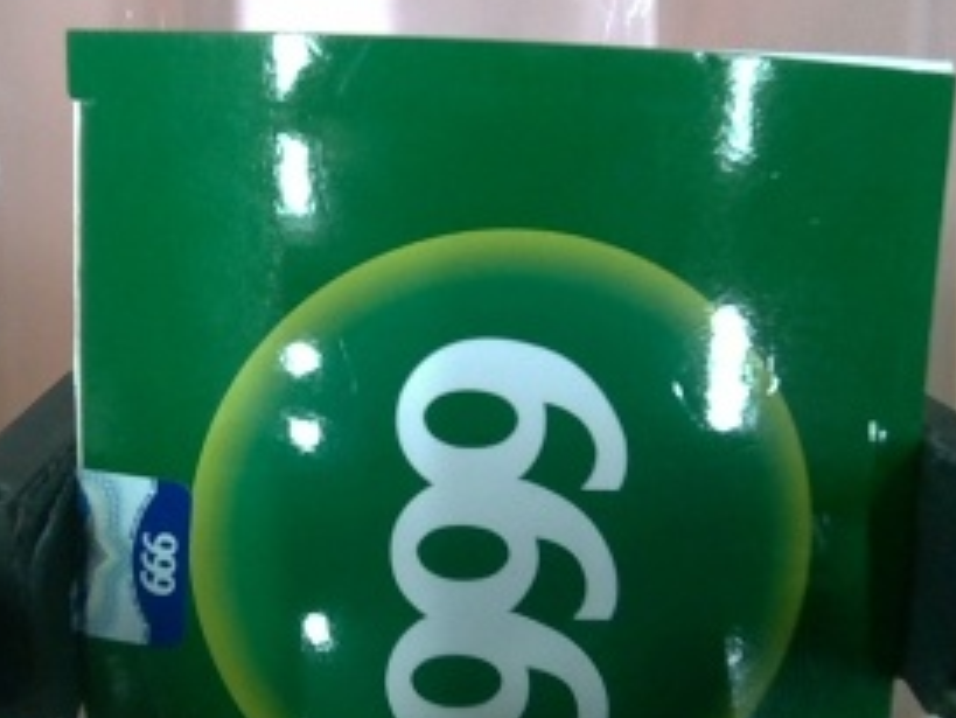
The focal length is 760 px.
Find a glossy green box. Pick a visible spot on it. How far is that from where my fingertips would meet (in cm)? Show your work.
Where the fingertips would meet: pixel (454, 387), depth: about 11.2 cm
Glossy green box: pixel (506, 281), depth: about 6.7 cm
Forward = object depth - fingertip depth = 6.7 - 11.2 = -4.5 cm
Right of the fingertips: about 0.0 cm
Down from the fingertips: about -1.2 cm
Straight-line distance = sqrt(forward^2 + right^2 + down^2) = sqrt((-4.5)^2 + 0.0^2 + (-1.2)^2) = 4.7 cm
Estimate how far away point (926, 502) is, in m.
0.070
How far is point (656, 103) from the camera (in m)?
0.065
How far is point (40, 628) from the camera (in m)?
0.068
